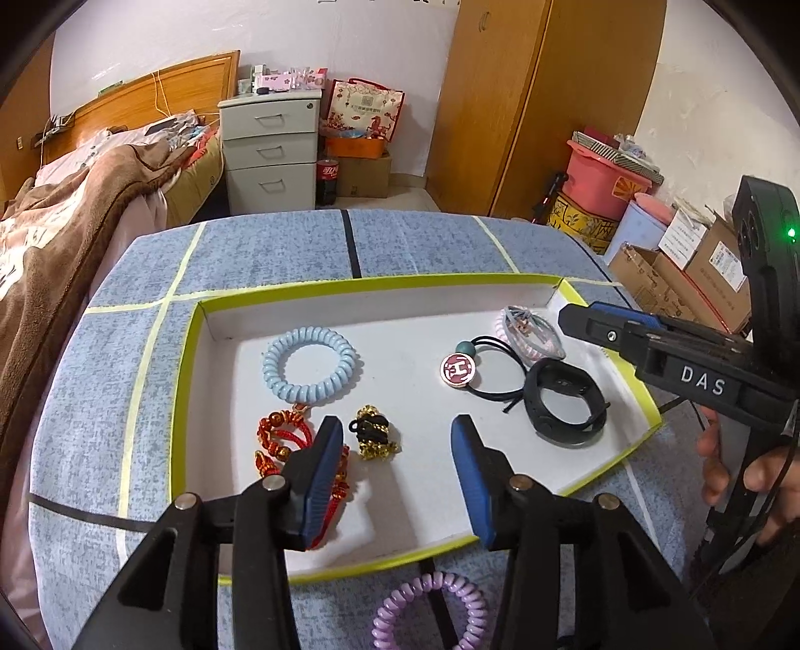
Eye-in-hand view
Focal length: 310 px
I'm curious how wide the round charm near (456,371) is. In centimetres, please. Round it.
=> approximately 2 centimetres
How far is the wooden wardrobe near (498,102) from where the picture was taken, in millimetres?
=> approximately 772 millimetres
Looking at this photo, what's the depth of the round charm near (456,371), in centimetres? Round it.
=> approximately 18 centimetres
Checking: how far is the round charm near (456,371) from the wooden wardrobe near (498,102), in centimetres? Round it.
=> approximately 108 centimetres
